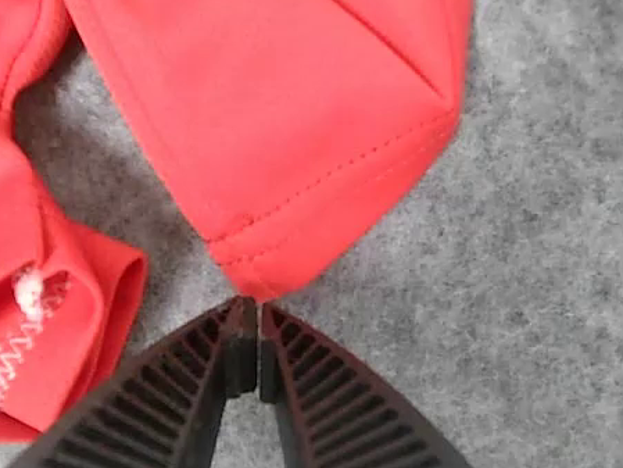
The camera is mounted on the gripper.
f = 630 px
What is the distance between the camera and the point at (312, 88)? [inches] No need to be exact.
I'd estimate 5 in.
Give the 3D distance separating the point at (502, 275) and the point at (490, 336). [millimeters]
18 mm
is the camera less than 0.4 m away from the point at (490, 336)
Yes.
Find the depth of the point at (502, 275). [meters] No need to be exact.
I'd say 0.18 m.
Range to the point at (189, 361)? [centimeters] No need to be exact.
Roughly 11 cm.
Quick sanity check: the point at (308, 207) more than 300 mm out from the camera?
No.
